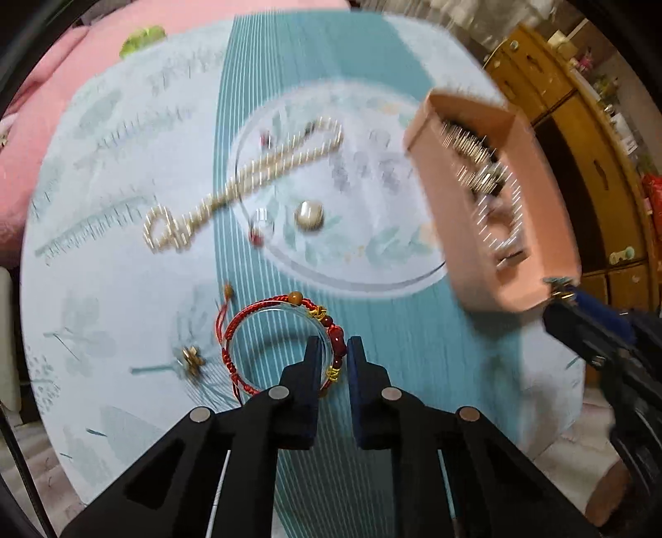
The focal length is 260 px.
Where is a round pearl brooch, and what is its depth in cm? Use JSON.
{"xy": [309, 214], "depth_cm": 17.2}
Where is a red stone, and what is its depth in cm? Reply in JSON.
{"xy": [260, 228], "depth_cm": 16.9}
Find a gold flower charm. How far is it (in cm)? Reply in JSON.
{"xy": [190, 358], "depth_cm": 15.0}
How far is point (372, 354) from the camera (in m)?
0.166
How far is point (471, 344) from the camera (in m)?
0.175
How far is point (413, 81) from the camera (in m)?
0.209
